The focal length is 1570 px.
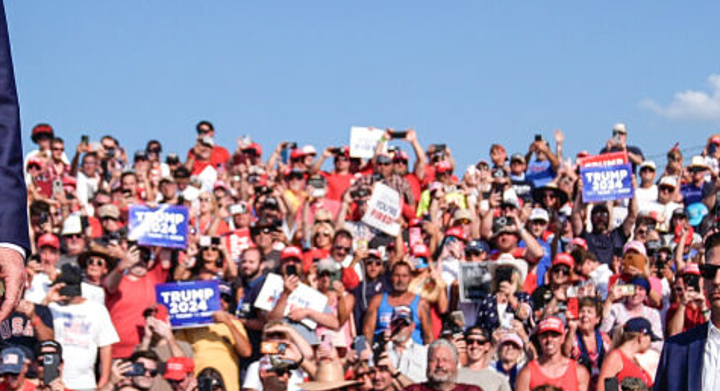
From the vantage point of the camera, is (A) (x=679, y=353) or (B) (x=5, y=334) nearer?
(A) (x=679, y=353)

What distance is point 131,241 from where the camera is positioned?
14.8 meters

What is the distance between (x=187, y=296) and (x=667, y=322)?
405 cm

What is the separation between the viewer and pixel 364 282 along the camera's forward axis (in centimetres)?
1407

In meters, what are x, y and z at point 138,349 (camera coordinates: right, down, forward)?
(-1.68, 1.17, 11.96)

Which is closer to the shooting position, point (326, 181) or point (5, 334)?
point (5, 334)

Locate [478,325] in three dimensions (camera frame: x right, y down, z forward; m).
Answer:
(0.96, 1.06, 12.93)

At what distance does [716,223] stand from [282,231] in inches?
170

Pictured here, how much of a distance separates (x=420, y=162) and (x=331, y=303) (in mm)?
5870

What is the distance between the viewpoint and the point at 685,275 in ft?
43.0

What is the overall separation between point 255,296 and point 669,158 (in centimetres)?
646

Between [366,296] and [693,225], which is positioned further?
[693,225]

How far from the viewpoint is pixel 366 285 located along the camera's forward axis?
552 inches

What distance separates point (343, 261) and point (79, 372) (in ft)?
11.3

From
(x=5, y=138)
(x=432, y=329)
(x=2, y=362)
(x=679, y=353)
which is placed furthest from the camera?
(x=432, y=329)

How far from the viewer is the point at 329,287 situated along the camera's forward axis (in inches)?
550

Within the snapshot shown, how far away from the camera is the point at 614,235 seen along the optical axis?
53.8 ft

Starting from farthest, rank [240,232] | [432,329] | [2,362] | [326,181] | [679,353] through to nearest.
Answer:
[326,181]
[240,232]
[432,329]
[2,362]
[679,353]

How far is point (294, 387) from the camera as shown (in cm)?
1136

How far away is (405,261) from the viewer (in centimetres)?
1344

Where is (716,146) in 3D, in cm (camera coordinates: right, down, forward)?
(444, -62, 1972)

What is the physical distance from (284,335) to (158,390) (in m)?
1.33

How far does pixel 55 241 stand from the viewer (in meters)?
14.5
